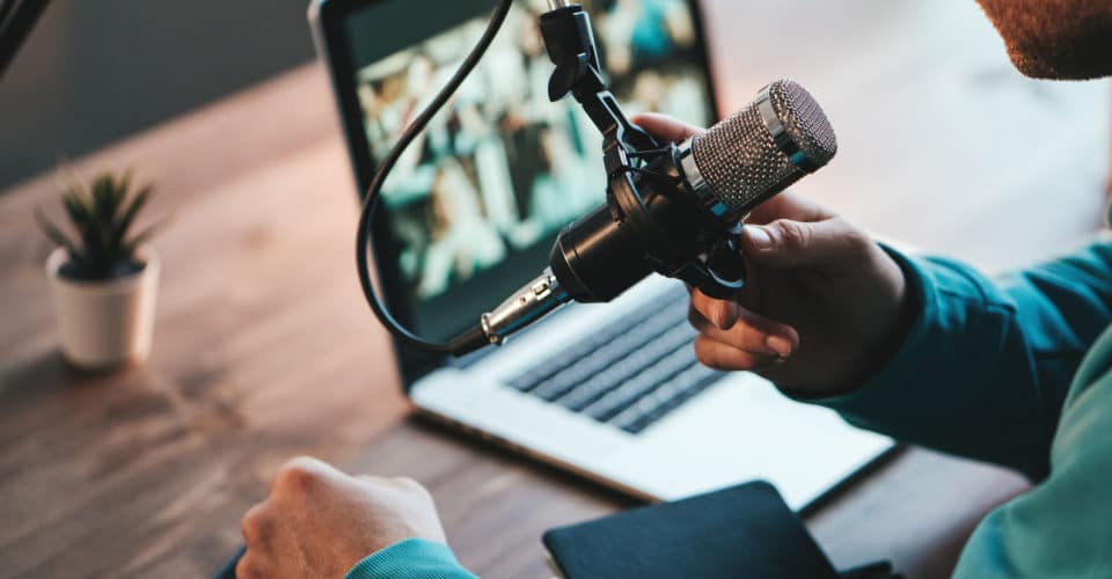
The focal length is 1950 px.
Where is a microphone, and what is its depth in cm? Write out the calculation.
Location: (679, 209)
Opposite edges: (488, 341), (825, 115)
Apparent span = √((825 - 488)² + (341 - 115)²) = 406 px
Physical span ≈ 19.7 cm
Distance = focal length · physical span / apparent span = 1950 · 19.7 / 406 = 94.6 cm
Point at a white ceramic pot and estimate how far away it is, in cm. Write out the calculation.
Location: (104, 314)
Opposite edges: (55, 306), (153, 322)
Apparent span = √((153 - 55)² + (322 - 306)²) = 99 px
Physical span ≈ 7.0 cm
Distance = focal length · physical span / apparent span = 1950 · 7.0 / 99 = 137.9 cm
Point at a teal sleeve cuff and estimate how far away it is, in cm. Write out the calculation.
Location: (902, 356)
Opposite edges: (854, 420), (926, 265)
Apparent span = √((926 - 854)² + (420 - 265)²) = 171 px
Physical span ≈ 9.9 cm
Distance = focal length · physical span / apparent span = 1950 · 9.9 / 171 = 112.9 cm
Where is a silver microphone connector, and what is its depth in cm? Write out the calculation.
Location: (525, 307)
Opposite edges: (485, 334), (558, 284)
Apparent span = √((558 - 485)² + (334 - 284)²) = 88 px
Physical span ≈ 4.5 cm
Distance = focal length · physical span / apparent span = 1950 · 4.5 / 88 = 99.7 cm
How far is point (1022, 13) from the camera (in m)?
0.985
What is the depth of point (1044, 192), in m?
1.508
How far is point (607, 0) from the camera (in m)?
1.422
